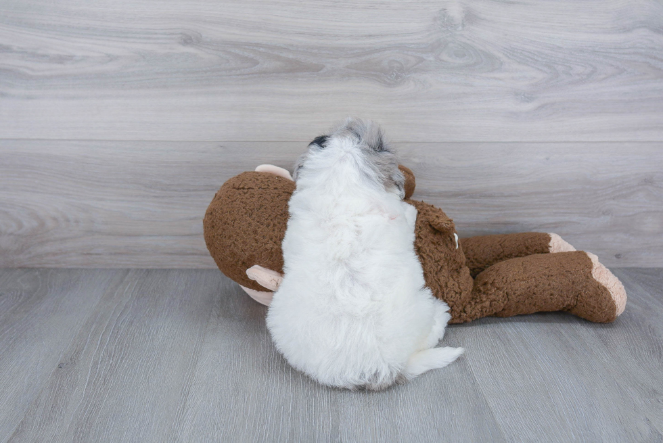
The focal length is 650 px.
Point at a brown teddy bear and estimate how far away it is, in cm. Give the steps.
Location: (436, 249)
Endpoints: (206, 219), (626, 297)
Span in pixels = sqrt((626 - 206)^2 + (297 - 219)^2) = 427 px
Actual span ≈ 46.9 cm
Distance = focal length * actual span / span in pixels = 650 * 46.9 / 427 = 71.4 cm
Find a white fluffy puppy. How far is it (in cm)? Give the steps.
Location: (354, 269)
Endpoints: (338, 127), (369, 387)
Span in pixels = sqrt((369 - 338)^2 + (387 - 127)^2) = 262 px
Actual span ≈ 25.2 cm
Distance = focal length * actual span / span in pixels = 650 * 25.2 / 262 = 62.5 cm
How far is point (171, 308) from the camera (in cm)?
77.5
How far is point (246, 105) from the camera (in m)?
0.790
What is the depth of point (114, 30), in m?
0.770
